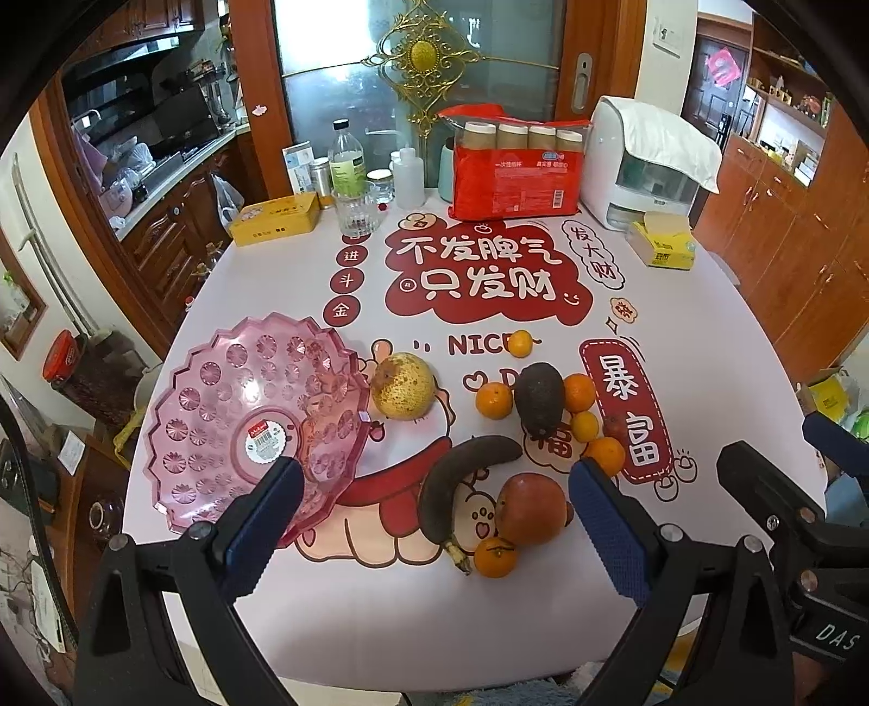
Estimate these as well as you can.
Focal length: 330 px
Prompt: Depth to the avocado at pixel (x=538, y=390), please. Report lengths in cm.
Response: Close to 33.0 cm.

Prompt: How big is the avocado at pixel (x=538, y=390) along its longest side? Report lengths in cm.
Response: 8.1 cm.

Prompt: Need to know the nearer one: the white appliance at pixel (x=647, y=160) or the yellow spotted fruit at pixel (x=402, y=385).
Response: The closer one is the yellow spotted fruit.

Prompt: Give the depth of the red pack relative to the camera. Report lengths in cm.
Response: The depth is 51.7 cm.

